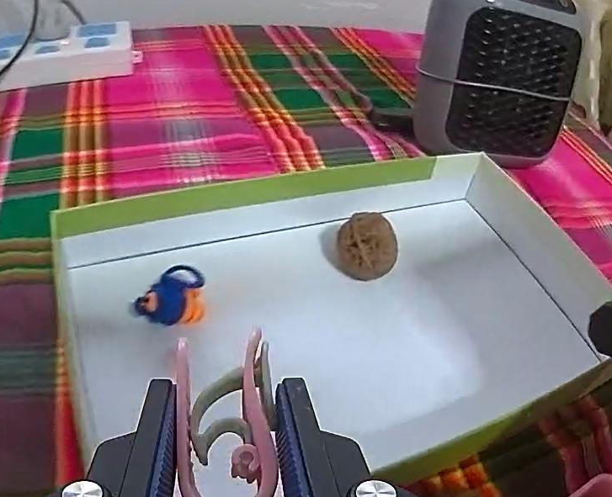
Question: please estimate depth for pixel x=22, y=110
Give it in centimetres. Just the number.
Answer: 33.0

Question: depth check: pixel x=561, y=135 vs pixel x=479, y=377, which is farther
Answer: pixel x=561, y=135

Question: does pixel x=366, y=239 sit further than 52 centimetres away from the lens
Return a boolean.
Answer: false

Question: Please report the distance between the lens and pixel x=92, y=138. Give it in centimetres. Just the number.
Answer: 30.9

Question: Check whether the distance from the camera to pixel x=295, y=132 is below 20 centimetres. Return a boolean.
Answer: false

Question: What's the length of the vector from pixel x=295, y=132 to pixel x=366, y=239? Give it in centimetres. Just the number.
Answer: 13.6

